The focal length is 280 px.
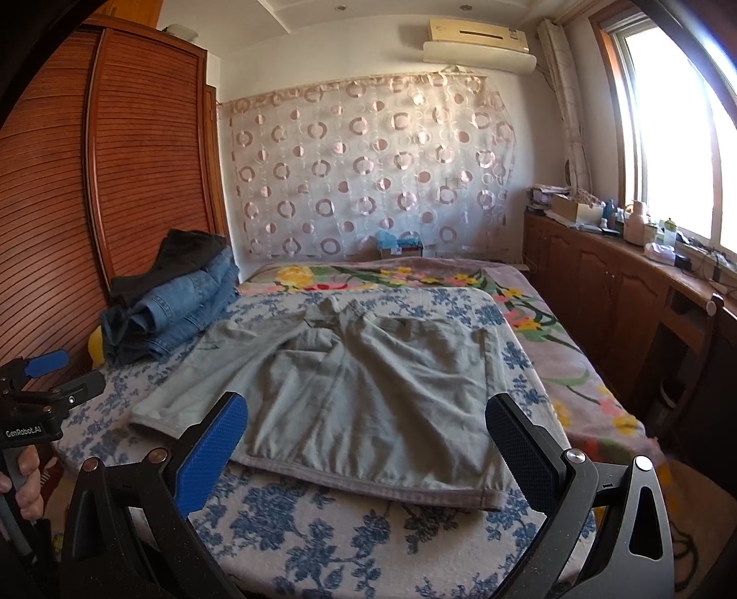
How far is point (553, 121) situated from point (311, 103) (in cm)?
194.0

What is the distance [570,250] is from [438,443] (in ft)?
5.54

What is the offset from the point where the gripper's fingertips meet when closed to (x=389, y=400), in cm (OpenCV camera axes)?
(2.0, 4.3, 12.9)

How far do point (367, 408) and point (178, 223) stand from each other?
124.2cm

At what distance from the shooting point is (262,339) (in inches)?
14.95

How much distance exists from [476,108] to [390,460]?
7.599 feet

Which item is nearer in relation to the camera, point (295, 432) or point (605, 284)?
point (295, 432)

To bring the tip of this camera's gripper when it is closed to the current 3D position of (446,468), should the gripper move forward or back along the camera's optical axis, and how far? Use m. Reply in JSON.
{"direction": "forward", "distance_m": 0.053}

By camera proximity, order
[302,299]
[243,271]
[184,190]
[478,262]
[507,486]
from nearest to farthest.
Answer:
1. [507,486]
2. [302,299]
3. [184,190]
4. [478,262]
5. [243,271]

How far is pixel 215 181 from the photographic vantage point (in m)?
1.24

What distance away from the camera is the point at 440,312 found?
1.362 ft

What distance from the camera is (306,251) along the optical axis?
89.01 inches

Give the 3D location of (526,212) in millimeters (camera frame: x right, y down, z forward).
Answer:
(1251, -800, 1875)

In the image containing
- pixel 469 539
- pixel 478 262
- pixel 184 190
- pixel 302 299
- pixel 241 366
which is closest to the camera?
pixel 469 539

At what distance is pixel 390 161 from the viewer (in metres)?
1.90

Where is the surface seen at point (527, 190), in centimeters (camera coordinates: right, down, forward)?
(126.1, -97.2, 182.4)

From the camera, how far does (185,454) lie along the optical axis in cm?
6.4

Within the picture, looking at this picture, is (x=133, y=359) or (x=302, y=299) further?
(x=302, y=299)

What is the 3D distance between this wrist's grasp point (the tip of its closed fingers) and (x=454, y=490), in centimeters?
10.2

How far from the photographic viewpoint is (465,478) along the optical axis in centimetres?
17.0

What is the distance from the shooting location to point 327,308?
43.2cm

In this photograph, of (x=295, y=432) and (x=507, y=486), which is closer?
(x=507, y=486)

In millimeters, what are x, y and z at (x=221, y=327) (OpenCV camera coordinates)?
(-234, 20, 419)

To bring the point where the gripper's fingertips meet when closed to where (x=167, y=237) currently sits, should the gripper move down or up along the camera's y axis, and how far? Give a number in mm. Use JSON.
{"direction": "up", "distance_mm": 181}

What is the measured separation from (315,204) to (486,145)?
4.589 feet

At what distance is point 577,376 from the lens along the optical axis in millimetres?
600

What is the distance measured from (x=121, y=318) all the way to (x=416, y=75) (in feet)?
7.56
